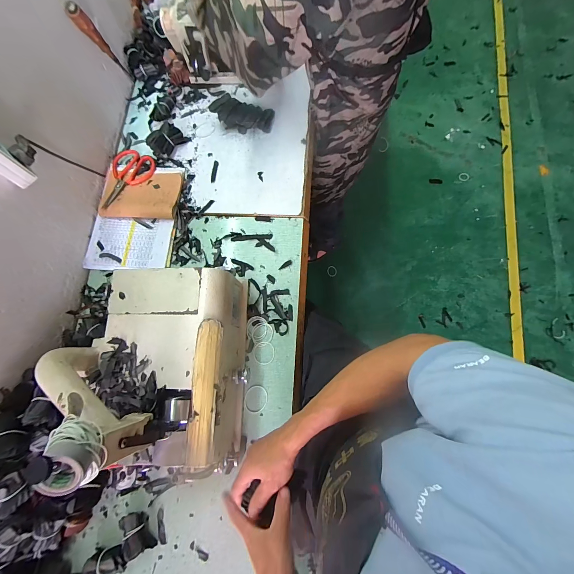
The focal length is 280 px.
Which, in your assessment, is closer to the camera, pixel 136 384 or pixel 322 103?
pixel 136 384

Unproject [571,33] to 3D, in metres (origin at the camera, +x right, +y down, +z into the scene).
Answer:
(1.697, -1.511, 1.681)

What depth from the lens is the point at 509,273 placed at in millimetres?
1382

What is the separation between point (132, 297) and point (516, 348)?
5.137 feet

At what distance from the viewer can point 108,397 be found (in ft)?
1.57

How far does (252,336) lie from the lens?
634mm

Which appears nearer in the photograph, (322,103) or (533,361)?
(322,103)

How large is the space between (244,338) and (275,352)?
0.08 metres

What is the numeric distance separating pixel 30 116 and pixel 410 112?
174.6 centimetres

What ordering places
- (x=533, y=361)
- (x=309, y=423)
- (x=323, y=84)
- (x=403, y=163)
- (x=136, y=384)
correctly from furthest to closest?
(x=403, y=163) > (x=533, y=361) > (x=323, y=84) > (x=136, y=384) > (x=309, y=423)

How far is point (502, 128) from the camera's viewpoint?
5.115 feet

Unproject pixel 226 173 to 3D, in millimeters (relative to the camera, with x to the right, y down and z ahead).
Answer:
(-160, -298, 743)

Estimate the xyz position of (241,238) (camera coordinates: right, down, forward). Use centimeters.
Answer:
(-11.3, -12.0, 69.5)

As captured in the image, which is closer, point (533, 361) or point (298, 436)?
point (298, 436)

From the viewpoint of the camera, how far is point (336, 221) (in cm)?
123.2

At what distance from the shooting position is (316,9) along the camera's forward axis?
0.45 metres

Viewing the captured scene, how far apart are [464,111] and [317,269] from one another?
49.96 inches

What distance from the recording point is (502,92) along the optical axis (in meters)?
1.62

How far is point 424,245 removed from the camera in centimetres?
142.4

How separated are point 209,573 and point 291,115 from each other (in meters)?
1.04

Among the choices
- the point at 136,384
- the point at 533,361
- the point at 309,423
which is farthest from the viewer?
the point at 533,361

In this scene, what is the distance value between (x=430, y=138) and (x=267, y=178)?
4.349 feet

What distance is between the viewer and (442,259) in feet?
4.63
